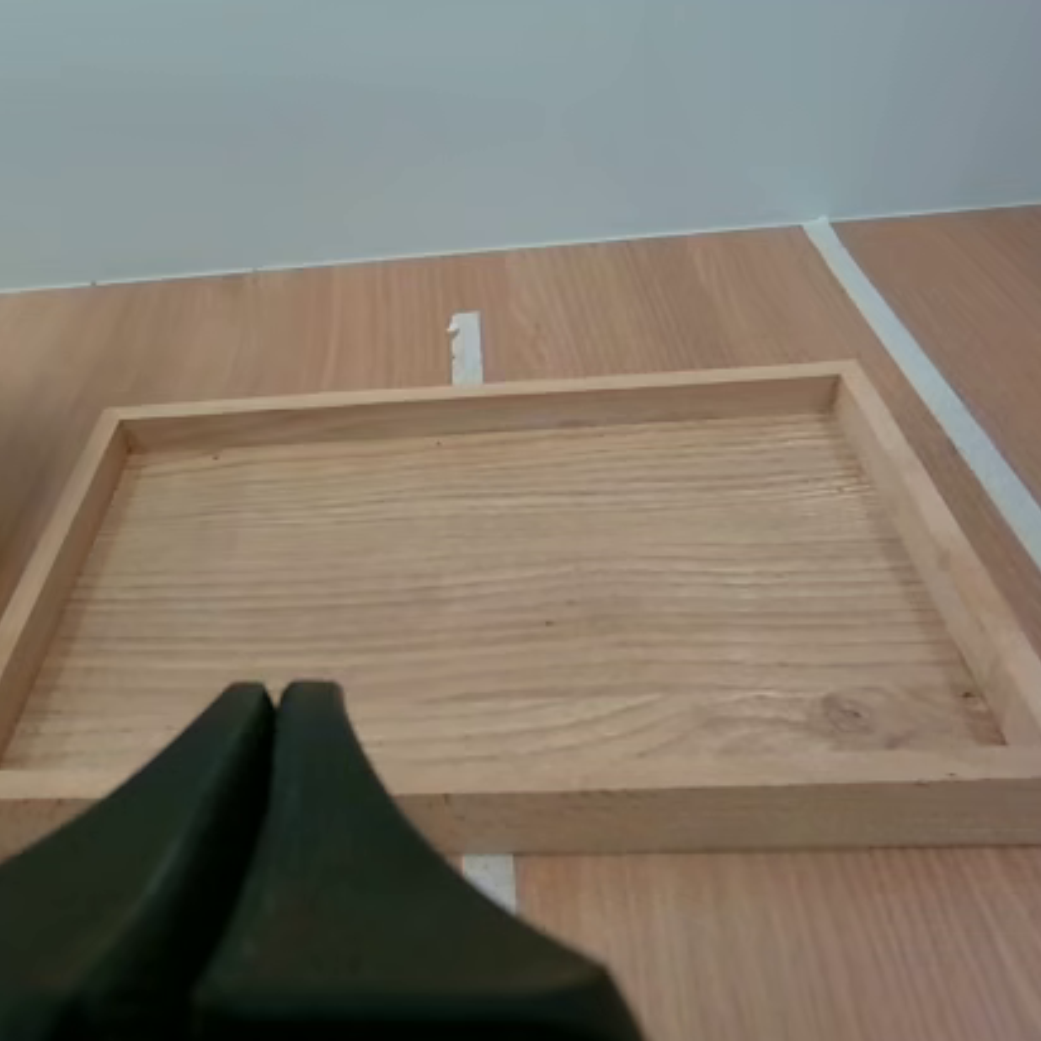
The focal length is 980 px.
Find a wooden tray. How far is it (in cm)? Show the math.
Pixel: (663, 612)
Edges: (3, 620), (1003, 602)
Span in the image = sqrt((1003 - 3)^2 + (620 - 602)^2) = 1000 px
Physical span: about 25.9 cm
Depth = focal length * physical span / span in the image = 980 * 25.9 / 1000 = 25.4 cm
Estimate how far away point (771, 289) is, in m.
0.409
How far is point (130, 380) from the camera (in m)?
0.412
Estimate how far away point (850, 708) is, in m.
0.236
